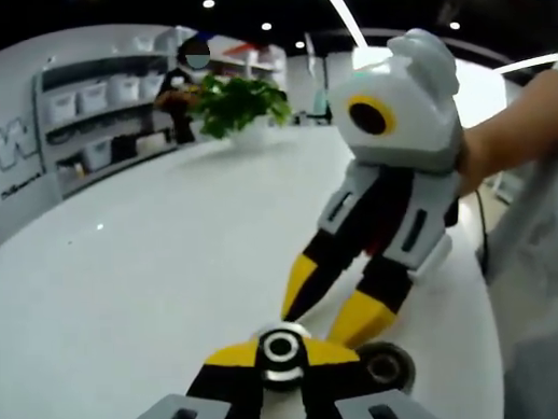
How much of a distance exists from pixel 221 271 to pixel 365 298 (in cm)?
14.5

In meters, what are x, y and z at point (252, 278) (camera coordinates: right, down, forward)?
(-0.024, 0.061, 0.197)

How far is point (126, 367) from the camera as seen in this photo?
107 millimetres

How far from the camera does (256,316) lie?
0.517 feet

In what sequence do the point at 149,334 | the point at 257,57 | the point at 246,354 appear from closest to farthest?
the point at 246,354, the point at 149,334, the point at 257,57

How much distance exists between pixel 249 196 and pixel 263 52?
4240mm

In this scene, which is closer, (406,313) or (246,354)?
(246,354)

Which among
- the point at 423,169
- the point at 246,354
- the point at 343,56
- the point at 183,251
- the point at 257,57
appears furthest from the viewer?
the point at 343,56

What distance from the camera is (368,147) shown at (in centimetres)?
12.8

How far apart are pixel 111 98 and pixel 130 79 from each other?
0.825 ft

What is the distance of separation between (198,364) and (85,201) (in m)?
0.694

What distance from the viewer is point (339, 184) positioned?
0.416m

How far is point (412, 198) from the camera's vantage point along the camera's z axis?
0.377ft

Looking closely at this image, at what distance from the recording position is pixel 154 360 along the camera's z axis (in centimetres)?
11.7

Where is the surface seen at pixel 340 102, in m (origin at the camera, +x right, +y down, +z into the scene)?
(0.034, -0.060, 0.115)

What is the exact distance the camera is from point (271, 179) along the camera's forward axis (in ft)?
1.535

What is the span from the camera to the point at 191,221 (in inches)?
12.41

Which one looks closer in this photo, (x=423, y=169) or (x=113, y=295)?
(x=423, y=169)

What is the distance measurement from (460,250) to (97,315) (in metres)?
0.396

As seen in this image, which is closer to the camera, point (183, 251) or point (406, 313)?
point (406, 313)

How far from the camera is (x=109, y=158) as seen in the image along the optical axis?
5.707ft

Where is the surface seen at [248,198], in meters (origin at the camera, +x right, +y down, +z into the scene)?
(-0.050, -0.018, 0.376)

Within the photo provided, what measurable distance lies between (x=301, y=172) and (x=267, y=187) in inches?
4.32
